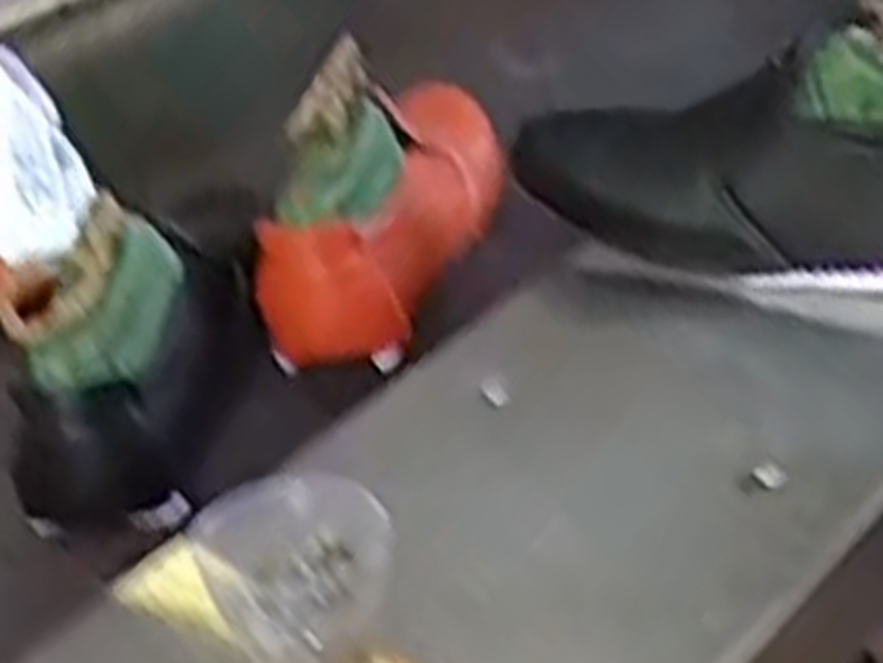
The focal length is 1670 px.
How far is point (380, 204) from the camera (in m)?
0.818
